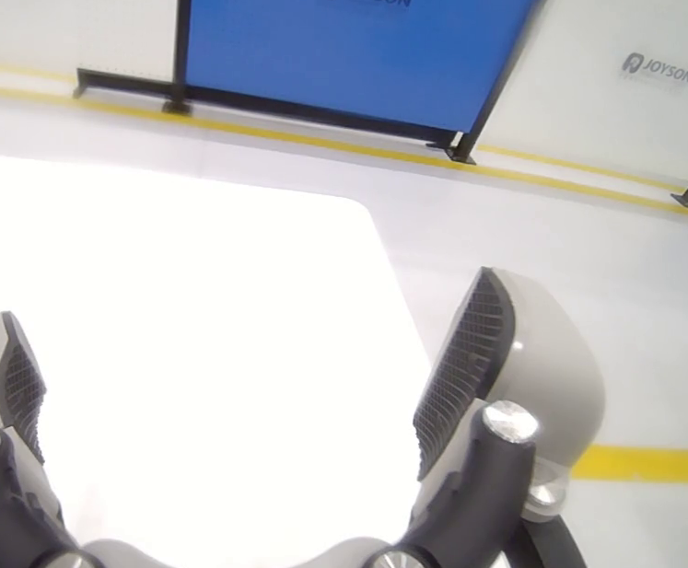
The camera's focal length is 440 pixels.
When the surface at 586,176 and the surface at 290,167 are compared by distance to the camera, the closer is the surface at 290,167.
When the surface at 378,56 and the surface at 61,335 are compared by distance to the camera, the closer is the surface at 61,335.
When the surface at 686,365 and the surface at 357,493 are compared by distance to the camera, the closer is the surface at 357,493.
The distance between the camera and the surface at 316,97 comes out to 2.11m.
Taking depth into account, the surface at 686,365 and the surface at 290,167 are 1.60m apart.
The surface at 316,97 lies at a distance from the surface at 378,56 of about 0.32m.
